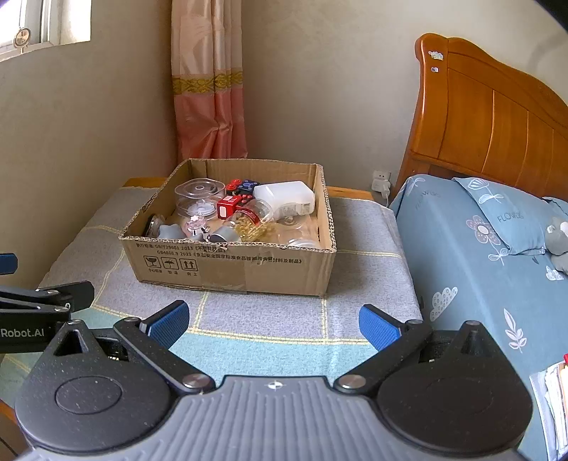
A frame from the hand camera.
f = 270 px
- Estimate the white plastic container's real width, not how big it looks in the image.
- 80 mm
- What distance is the open cardboard box from the camera at?
- 296 mm
- I'd like the distance from the camera to the grey checked cloth.
- 371 mm
- From where this photo was taken, how far away is the white plastic container?
- 404 mm
